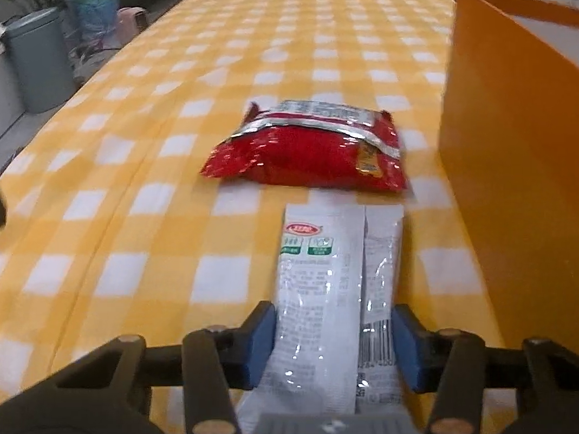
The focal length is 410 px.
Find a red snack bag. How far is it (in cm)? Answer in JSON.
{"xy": [308, 153], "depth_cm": 23.1}
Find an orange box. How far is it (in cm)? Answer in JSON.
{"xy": [558, 221], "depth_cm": 12.8}
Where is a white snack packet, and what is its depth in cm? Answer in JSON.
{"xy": [336, 280], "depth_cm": 15.0}
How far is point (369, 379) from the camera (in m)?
0.125
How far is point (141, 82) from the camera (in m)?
0.392
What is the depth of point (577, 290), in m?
0.115
